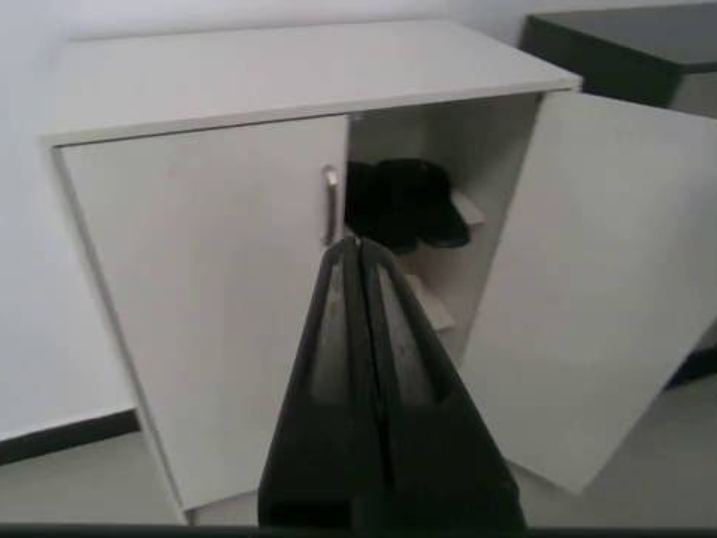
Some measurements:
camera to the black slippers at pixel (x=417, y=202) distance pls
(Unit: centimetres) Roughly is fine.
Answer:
Close to 63 centimetres.
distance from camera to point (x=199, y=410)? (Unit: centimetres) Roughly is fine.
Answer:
The depth is 56 centimetres.
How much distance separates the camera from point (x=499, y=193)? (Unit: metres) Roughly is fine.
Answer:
0.61 metres.
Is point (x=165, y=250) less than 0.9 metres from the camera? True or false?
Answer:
true
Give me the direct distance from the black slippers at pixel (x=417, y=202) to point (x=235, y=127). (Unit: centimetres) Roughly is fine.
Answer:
Straight line: 32 centimetres.
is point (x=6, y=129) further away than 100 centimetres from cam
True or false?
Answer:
false
